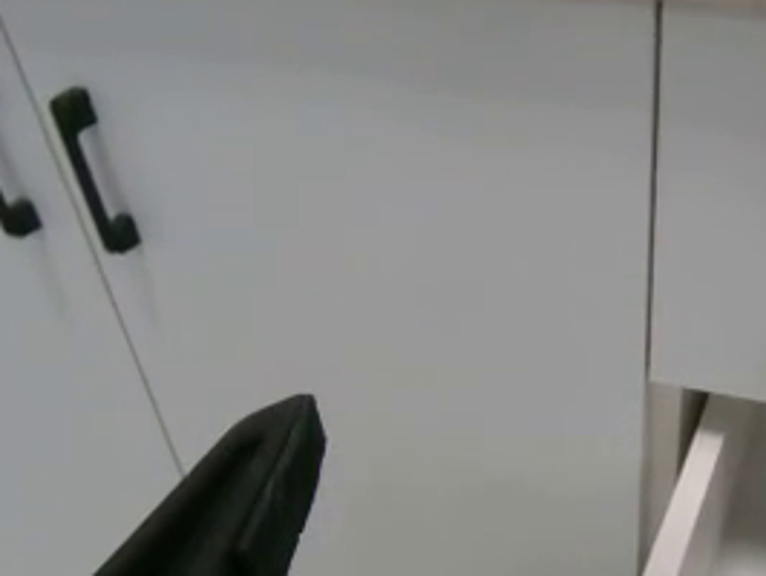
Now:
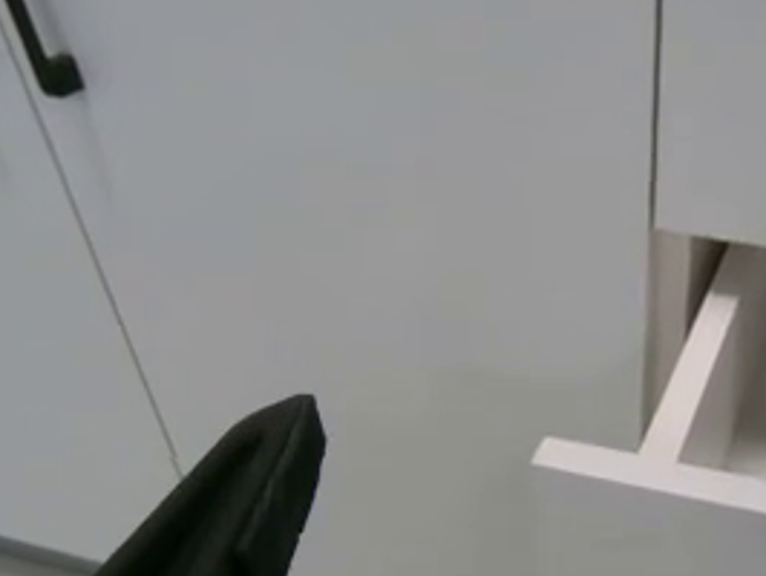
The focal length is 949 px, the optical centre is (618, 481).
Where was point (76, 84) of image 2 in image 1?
[133, 240]
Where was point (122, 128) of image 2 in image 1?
[173, 278]
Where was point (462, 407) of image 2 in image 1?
[476, 516]
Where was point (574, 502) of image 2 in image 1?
out of view
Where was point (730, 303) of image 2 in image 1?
[717, 440]
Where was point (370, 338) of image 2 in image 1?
[394, 456]
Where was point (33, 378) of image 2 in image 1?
[79, 473]
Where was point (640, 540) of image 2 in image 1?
out of view
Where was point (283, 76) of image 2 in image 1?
[322, 244]
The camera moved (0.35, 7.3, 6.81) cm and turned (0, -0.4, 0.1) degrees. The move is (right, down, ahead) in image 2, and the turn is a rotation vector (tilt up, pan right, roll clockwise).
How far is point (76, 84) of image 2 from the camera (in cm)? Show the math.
Match in image 1: (133, 240)
Lens distortion: small
With the camera's turn undone = (133, 240) rotated by (0, 0.4, -0.1) degrees = (141, 242)
Shift in y = 242 − 84 = 158 px
Pixels from centre = 242 − 481 = -239 px
Depth = (focal length × move down − pixels from centre × move ahead) / shift = (949 × 7.3 − (-239) × 6.81) / 158 = (6927.7 − (-1627.59)) / 158 = 8555.29 / 158 = 54.1 cm
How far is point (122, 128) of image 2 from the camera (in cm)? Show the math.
Match in image 1: (173, 278)
Lens distortion: small
With the camera's turn undone = (173, 278) rotated by (0, 0.4, -0.1) degrees = (181, 279)
Shift in y = 279 − 128 = 151 px
Pixels from centre = 279 − 481 = -202 px
Depth = (focal length × move down − pixels from centre × move ahead) / shift = (949 × 7.3 − (-202) × 6.81) / 151 = (6927.7 − (-1375.62)) / 151 = 8303.32 / 151 = 55.0 cm
